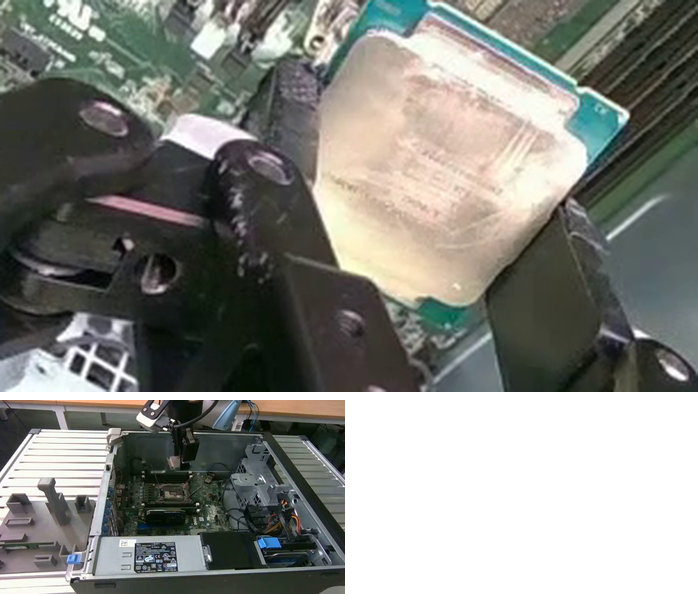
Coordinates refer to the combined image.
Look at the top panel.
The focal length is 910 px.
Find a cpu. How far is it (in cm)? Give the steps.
Pixel: (447, 160)
Edge pixels: (324, 91), (541, 224)
Span in pixels = √((541 - 324)² + (224 - 91)²) = 255 px
Actual span ≈ 4.2 cm
Distance from the camera = focal length × actual span / span in pixels = 910 × 4.2 / 255 = 15.0 cm
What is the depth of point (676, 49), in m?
0.281
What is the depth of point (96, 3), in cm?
27.8
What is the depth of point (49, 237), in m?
0.098
